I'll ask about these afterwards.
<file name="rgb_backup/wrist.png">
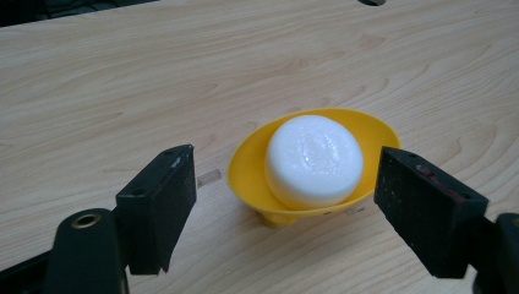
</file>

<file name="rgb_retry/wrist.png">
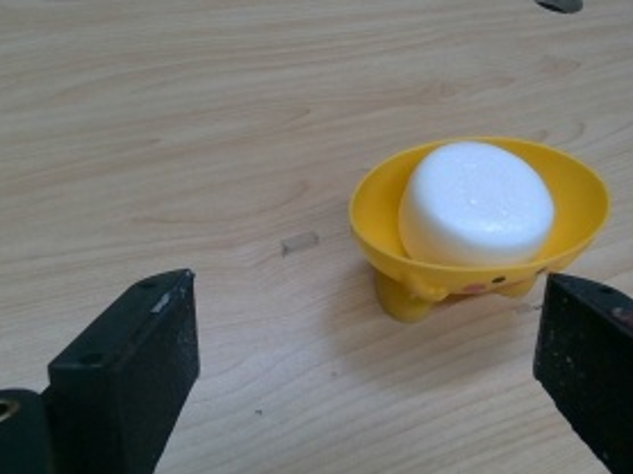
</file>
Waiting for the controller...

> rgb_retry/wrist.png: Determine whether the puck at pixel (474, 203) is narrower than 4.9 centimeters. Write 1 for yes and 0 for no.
0
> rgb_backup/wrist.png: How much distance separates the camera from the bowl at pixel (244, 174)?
18.3 centimeters or so.
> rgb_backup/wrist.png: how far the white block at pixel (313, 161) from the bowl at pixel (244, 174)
Around 4.8 centimeters, point to point.
